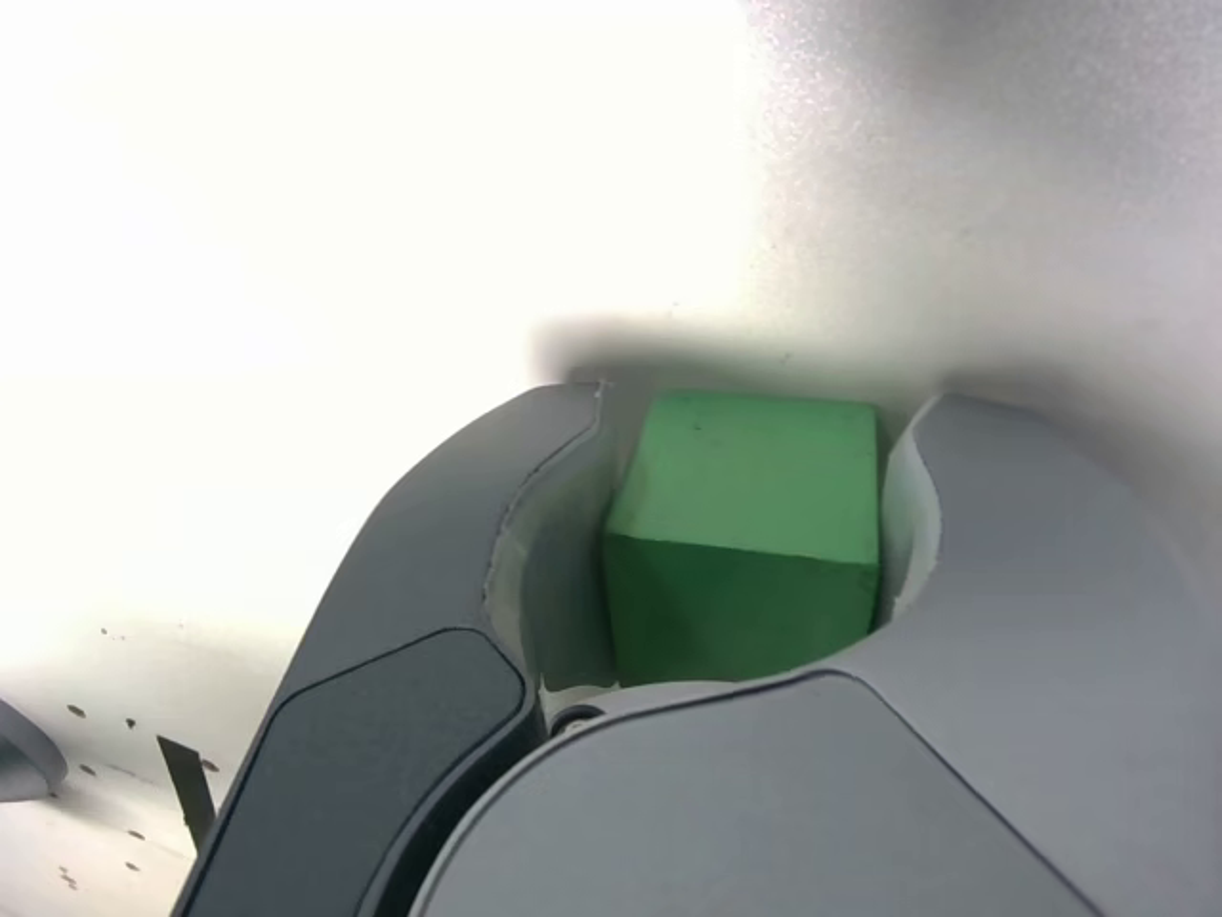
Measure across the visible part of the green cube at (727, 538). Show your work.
True size ≈ 3.8 cm
Opposite edges: (604, 538), (879, 538)
Size in pixels = 879 − 604 = 275 px
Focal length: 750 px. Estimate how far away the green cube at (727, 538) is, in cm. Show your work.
Depth = focal length × true size ÷ size in pixels = 750 × 3.8 ÷ 275 = 10.4 cm
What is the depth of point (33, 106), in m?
0.142
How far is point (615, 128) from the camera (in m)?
0.115
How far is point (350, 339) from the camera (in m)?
0.155
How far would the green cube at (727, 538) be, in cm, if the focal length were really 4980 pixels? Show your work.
Depth = focal length × true size ÷ size in pixels = 4980 × 3.8 ÷ 275 = 68.8 cm
